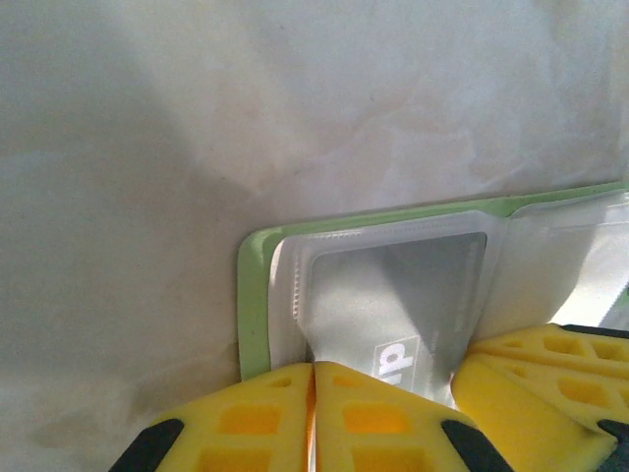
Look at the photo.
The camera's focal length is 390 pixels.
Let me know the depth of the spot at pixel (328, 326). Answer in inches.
3.6 in
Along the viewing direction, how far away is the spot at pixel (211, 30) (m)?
0.061 m
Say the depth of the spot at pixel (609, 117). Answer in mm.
127 mm
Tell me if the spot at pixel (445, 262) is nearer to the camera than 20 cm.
yes
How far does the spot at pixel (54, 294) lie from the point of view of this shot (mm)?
62 mm
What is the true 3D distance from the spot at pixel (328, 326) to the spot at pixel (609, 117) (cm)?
11.9 cm
